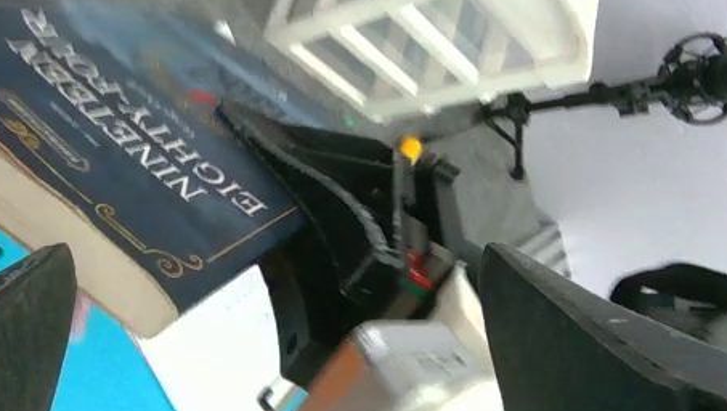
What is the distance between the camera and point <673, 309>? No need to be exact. 29 centimeters
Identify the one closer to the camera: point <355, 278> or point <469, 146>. Point <355, 278>
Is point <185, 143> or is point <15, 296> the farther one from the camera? Point <185, 143>
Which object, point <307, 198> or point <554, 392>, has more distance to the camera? Point <307, 198>
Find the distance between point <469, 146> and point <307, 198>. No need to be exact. 62 centimeters
